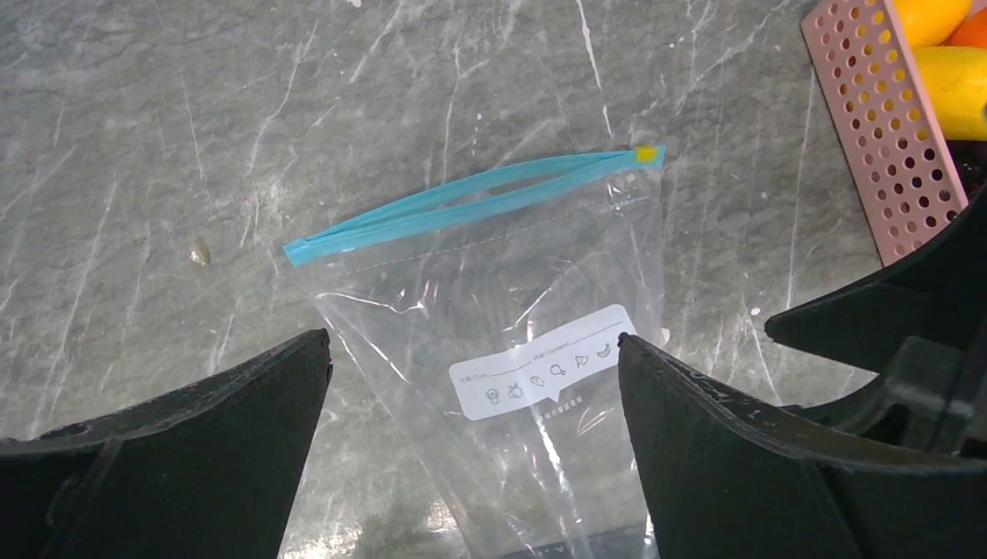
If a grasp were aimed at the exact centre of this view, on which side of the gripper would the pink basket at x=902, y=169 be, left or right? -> Right
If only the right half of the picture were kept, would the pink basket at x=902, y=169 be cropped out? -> No
